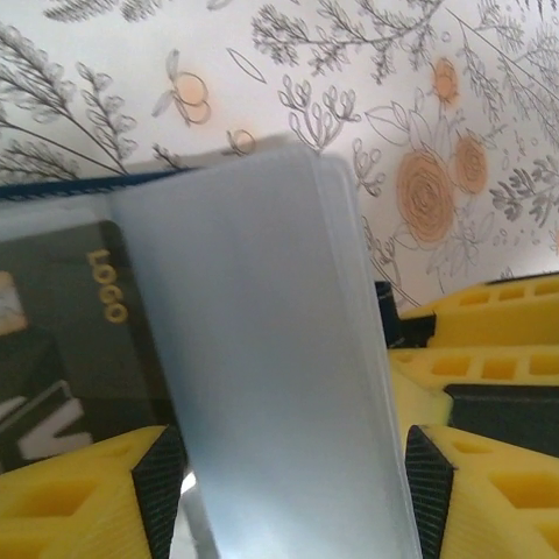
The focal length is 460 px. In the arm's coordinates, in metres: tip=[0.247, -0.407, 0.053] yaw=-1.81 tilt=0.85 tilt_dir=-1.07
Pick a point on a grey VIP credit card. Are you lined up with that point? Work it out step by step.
Grey VIP credit card: pixel (33, 361)
Going straight down, the gripper lands at: (248, 431)
Error right in the picture ≈ -0.043 m
Error up in the picture ≈ 0.018 m
Picture right, in the arm's axes = (cos(yaw), sin(yaw)) = (cos(-1.81), sin(-1.81)) = (-0.237, -0.972)
Picture up, in the arm's axes = (-sin(yaw), cos(yaw)) = (0.972, -0.237)
Move = error right · picture right + error up · picture up = -0.043 · (-0.237, -0.972) + 0.018 · (0.972, -0.237) = (0.028, 0.038) m
Target = tip + move = (0.247, -0.407) + (0.028, 0.038) = (0.275, -0.369) m
Length of the move = √(0.028² + 0.038²) = 0.047 m
Lined up (within 0.02 m)? 0.047 ≥ 0.02, so no
